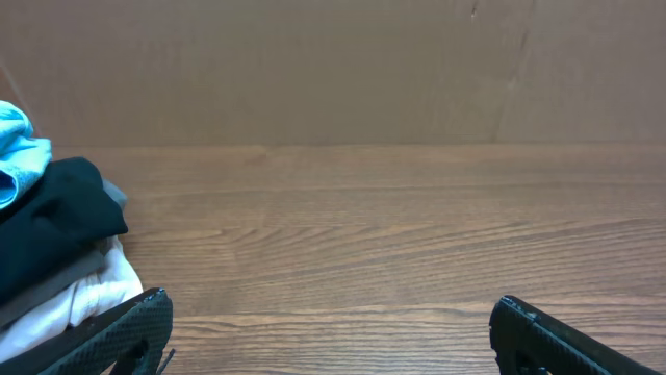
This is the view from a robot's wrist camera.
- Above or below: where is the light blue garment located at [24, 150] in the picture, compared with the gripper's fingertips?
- above
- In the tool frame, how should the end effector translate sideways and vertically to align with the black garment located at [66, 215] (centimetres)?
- 19.2 cm to the left / 5.1 cm down
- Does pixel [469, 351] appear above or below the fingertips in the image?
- below
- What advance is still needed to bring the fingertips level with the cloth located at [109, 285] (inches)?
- 5.8 in
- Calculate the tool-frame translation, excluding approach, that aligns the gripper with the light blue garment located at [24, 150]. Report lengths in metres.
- 0.274 m to the left / 0.028 m down
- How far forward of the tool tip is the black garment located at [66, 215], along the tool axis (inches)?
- 5.4 in
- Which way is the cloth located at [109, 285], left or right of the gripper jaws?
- left
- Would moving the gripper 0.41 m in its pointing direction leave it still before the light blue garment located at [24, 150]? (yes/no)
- no
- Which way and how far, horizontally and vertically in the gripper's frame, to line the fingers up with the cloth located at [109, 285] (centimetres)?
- 19.0 cm to the left / 12.7 cm down
